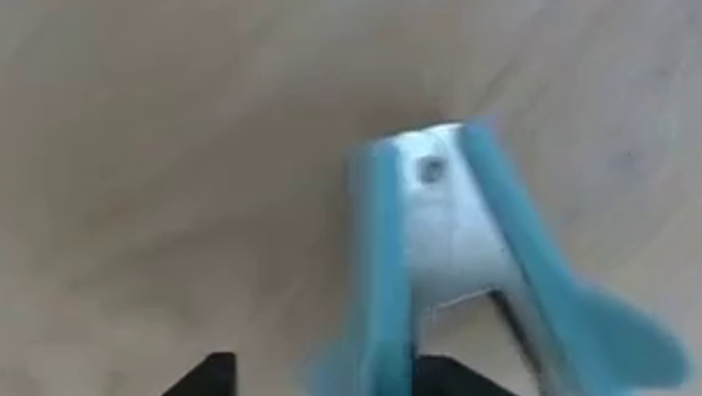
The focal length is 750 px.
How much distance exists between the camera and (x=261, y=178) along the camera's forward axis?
0.391 ft

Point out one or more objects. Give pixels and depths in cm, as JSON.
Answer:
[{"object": "blue staple remover", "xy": [477, 284], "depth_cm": 11.5}]

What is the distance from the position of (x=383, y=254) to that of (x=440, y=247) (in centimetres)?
1.0

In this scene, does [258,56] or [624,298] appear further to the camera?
[624,298]

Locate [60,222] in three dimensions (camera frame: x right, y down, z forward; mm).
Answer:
(-46, 4, 112)

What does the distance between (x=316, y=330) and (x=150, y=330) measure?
2.9cm

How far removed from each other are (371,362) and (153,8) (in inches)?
2.34

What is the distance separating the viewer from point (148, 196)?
0.377ft

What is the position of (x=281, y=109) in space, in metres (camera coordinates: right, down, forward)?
(-0.011, -0.014, 0.116)

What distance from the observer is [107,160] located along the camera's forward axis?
111 mm

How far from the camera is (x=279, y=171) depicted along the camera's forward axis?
0.120 metres

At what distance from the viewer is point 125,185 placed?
0.113m

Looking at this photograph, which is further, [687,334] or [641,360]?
[687,334]

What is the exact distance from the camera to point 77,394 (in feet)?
0.404

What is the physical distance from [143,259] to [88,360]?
2.1cm

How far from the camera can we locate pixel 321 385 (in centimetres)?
13.3

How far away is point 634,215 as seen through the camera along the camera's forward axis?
0.464ft

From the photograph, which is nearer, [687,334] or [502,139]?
[502,139]
